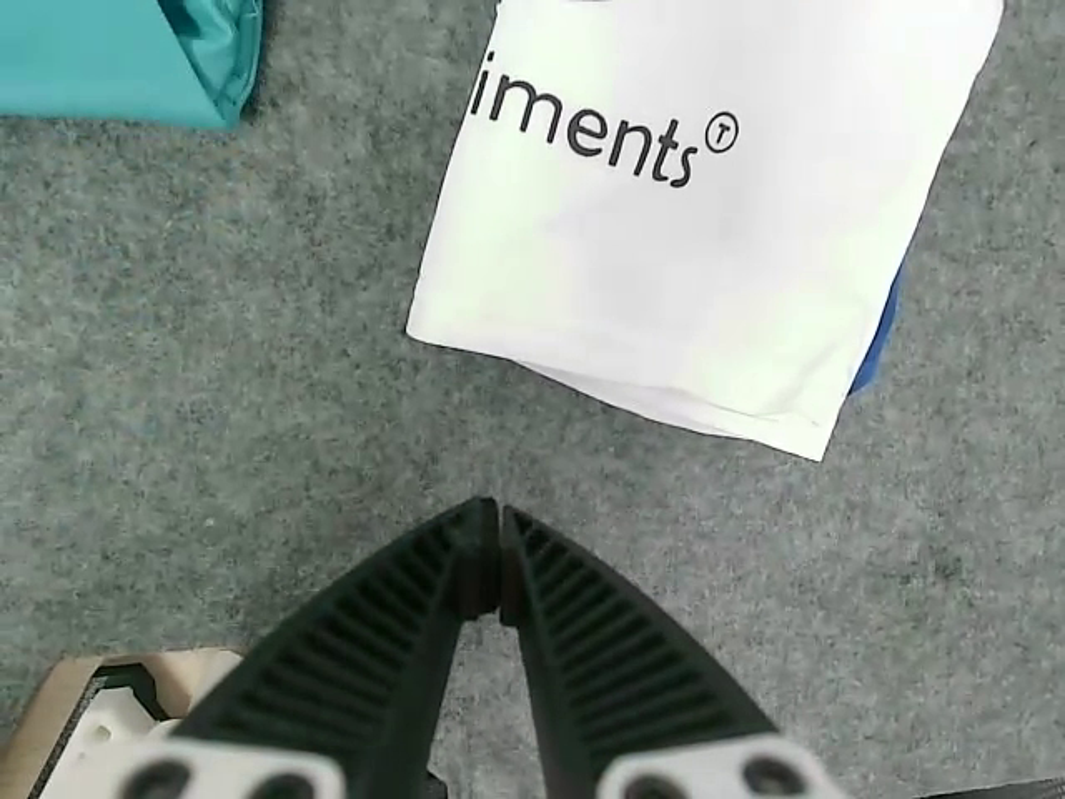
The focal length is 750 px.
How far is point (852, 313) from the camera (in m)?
0.234
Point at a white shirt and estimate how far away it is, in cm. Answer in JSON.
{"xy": [718, 217], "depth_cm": 23.1}
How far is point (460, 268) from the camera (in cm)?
21.6
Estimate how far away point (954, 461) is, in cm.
30.1
